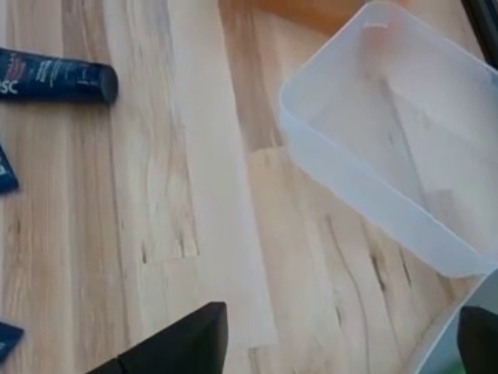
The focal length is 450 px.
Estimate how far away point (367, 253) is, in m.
0.33
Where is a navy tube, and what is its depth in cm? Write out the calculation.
Location: (24, 74)
Endpoints: (47, 99), (50, 56)
Size in the image = √((50 − 47)² + (99 − 56)²) = 43 px
True size ≈ 3.4 cm
Distance = focal length × true size / size in the image = 450 × 3.4 / 43 = 35.6 cm
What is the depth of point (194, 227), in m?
0.33
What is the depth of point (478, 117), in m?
0.35
